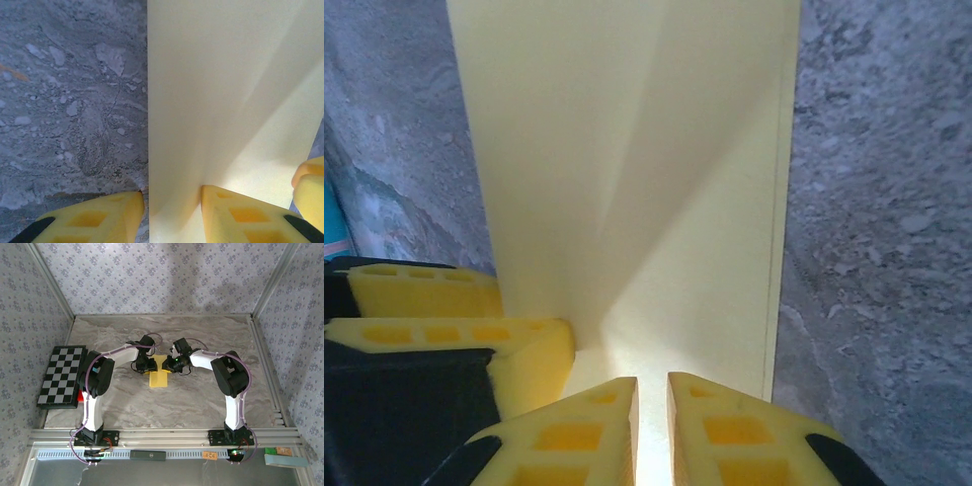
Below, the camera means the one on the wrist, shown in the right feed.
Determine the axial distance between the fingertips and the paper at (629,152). 2.7 cm
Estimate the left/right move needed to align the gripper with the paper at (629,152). left: 0.6 cm
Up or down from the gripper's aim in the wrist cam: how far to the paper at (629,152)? up: 5.1 cm
